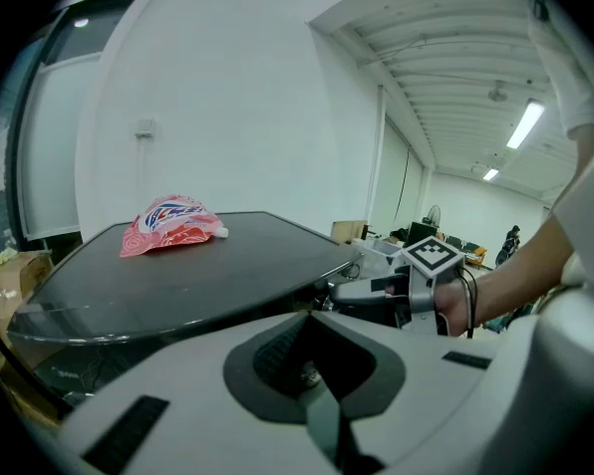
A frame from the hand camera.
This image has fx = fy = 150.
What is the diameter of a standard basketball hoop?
A standard basketball hoop is 18 inches, or about 46 centimetres, in diameter.

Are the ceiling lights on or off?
On

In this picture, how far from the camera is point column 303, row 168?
Roughly 0.997 m

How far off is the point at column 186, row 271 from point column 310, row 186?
Roughly 1.028 m

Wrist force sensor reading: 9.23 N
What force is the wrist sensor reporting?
The wrist sensor is reporting 9.23 N.

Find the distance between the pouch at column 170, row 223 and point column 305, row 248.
Roughly 0.280 m

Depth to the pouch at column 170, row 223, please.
Roughly 0.259 m

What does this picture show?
It shows a wide-angle view of a pink and white package on a dark table, with a person's arm and a marker-bearing gripper device to the right.

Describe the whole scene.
A dark table stands beside a plain white wall, with a crumpled pink and white plastic package lying on it. On the right, a person's arm reaches toward a gripper device carrying a black-and-white square marker. Behind it is a cluttered room with a white ceiling and long lights.

